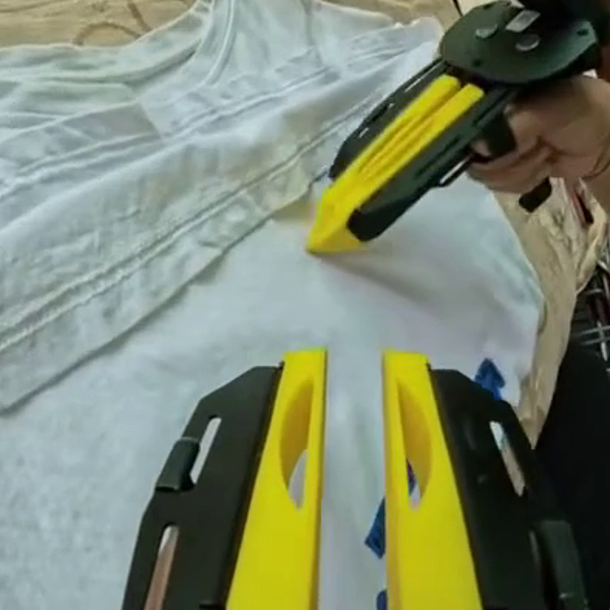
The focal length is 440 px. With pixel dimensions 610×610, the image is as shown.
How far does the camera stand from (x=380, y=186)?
1.535 ft

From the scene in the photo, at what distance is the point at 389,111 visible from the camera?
0.48m

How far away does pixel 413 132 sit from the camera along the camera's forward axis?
45.7cm

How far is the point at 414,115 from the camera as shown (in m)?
0.46

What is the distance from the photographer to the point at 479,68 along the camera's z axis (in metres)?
0.42

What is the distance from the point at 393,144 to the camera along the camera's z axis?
46.8cm
